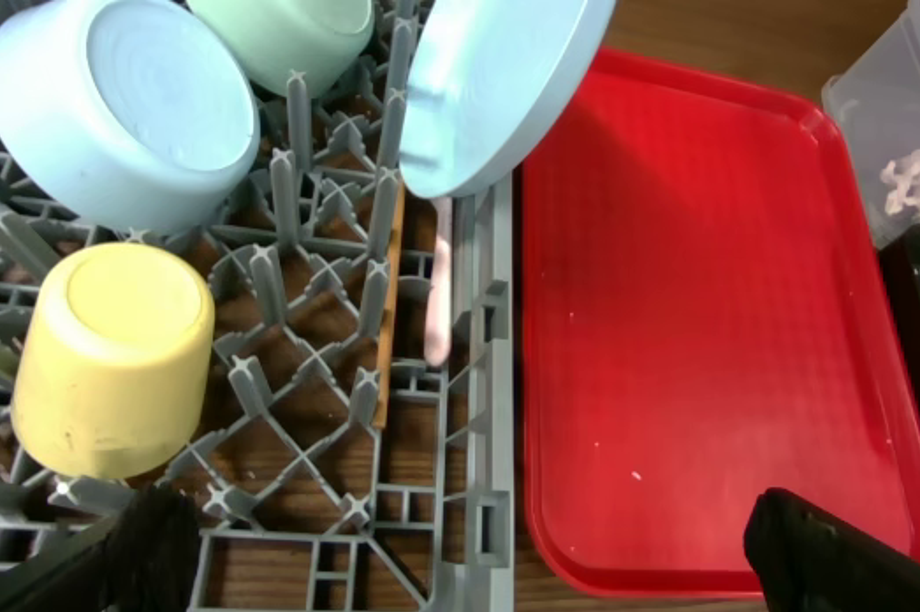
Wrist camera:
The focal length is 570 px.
Based on the photo, the length of the yellow cup is estimated at 9.3 cm.
